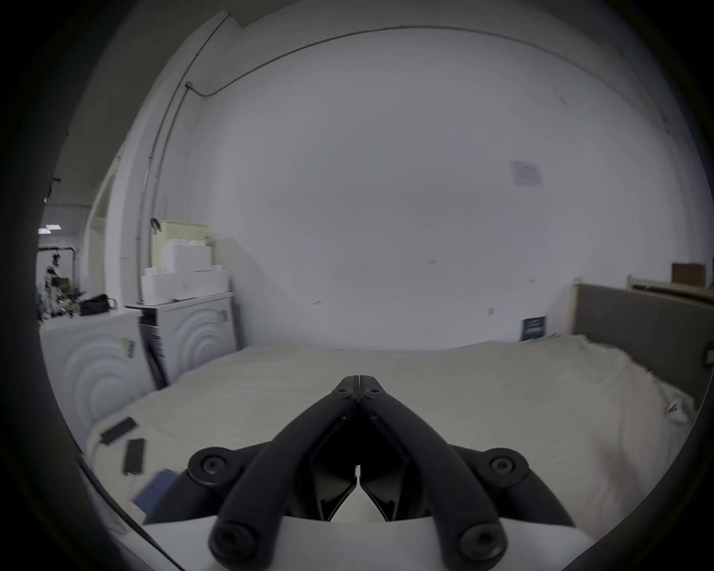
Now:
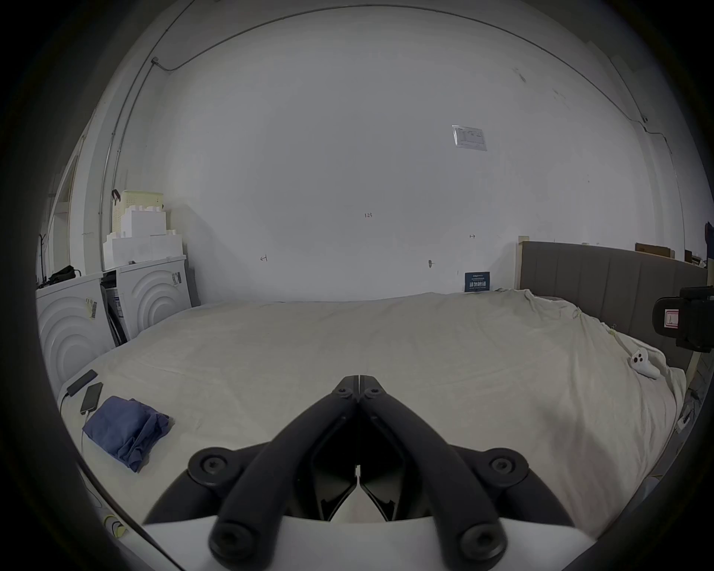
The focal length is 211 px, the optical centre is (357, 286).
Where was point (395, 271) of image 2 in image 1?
[455, 320]
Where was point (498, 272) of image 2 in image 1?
[553, 316]
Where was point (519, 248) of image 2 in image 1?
[574, 290]
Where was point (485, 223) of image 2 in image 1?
[542, 267]
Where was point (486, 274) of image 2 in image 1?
[543, 319]
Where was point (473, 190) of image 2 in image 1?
[531, 232]
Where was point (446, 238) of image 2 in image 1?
[506, 285]
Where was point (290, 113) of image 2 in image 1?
[341, 147]
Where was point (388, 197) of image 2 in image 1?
[449, 243]
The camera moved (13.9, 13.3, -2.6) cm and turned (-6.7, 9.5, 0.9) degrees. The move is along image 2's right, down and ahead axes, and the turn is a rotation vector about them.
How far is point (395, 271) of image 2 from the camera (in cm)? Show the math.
Match in image 1: (455, 320)
Lens distortion: too large to triangulate
Depth by eye ~ 116.7 cm
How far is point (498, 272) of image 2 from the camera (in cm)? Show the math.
Match in image 1: (553, 316)
Lens distortion: too large to triangulate
Depth by eye ~ 112.8 cm
